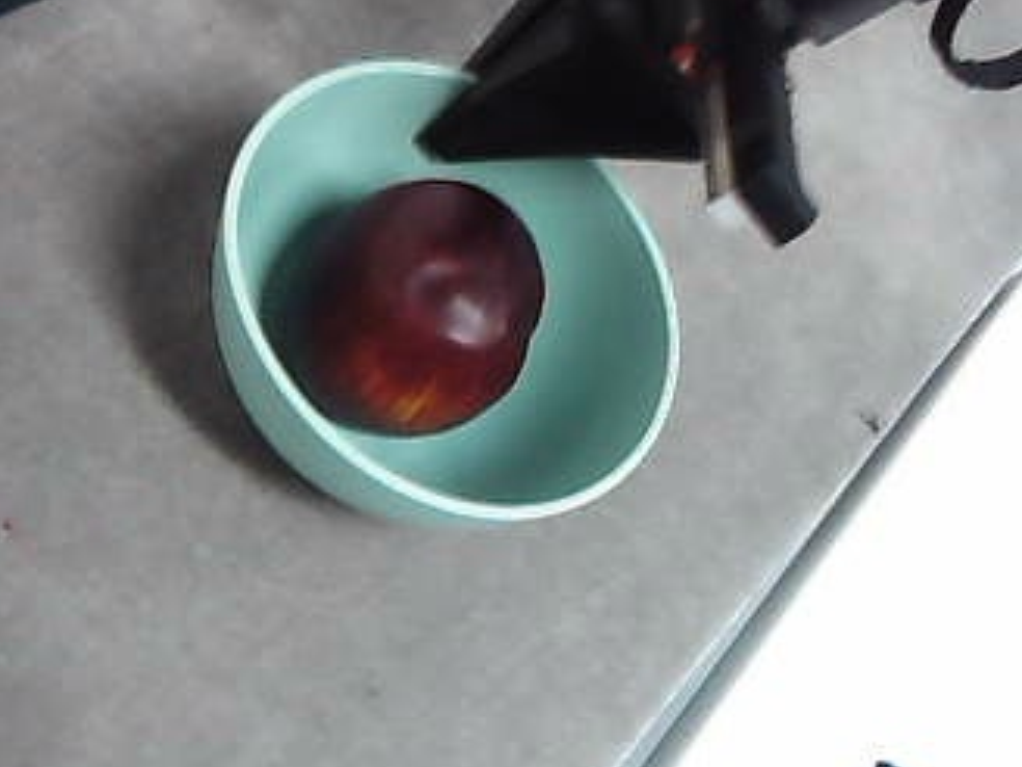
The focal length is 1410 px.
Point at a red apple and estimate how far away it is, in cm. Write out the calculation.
Location: (425, 288)
Edges: (386, 431), (454, 181)
Size in pixels = sqrt((454 - 386)^2 + (431 - 181)^2) = 259 px
Real size ≈ 6.3 cm
Distance = focal length * real size / size in pixels = 1410 * 6.3 / 259 = 34.3 cm
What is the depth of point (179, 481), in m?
0.347
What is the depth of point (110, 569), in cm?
33.0
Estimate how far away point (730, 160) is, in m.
0.304
